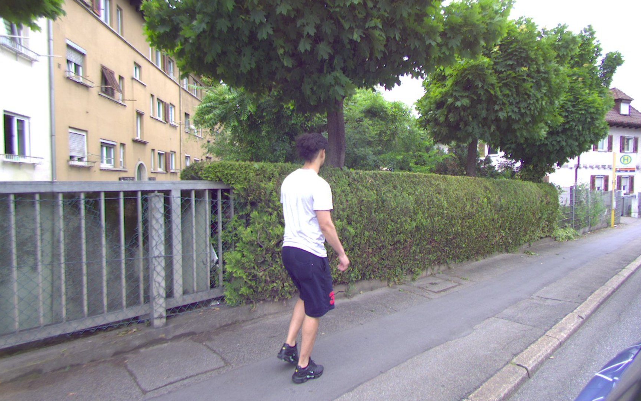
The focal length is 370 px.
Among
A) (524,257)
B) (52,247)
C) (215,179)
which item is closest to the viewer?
(52,247)

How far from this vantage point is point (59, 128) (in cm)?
1207

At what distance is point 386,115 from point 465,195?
675 cm

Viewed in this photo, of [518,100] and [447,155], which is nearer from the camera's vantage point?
[518,100]

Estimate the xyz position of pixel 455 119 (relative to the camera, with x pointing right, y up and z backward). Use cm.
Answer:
(267, 154, -730)

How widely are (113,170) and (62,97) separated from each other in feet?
13.5

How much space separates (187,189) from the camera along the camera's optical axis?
3465 mm

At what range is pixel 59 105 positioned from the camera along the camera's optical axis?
39.7ft

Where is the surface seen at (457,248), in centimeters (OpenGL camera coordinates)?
(243, -81, -658)

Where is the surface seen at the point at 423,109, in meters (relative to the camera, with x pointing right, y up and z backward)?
(2.18, 1.84, -7.78)

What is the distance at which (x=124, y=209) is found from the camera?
2.97 metres

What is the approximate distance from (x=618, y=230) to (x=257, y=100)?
52.6 ft

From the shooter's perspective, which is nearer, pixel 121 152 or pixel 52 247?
pixel 52 247

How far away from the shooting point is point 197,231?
3574 mm

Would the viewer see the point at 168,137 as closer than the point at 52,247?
No

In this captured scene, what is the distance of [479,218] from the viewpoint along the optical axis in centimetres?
693

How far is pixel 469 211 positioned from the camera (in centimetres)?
661

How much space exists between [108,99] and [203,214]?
48.5 ft

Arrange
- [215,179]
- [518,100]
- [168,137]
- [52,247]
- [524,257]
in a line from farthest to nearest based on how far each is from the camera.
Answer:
[168,137] > [524,257] > [518,100] > [215,179] > [52,247]

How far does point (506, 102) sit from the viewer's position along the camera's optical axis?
692 cm

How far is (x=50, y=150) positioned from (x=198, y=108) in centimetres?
481

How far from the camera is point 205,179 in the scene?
3423 mm

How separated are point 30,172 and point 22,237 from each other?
10.3 m
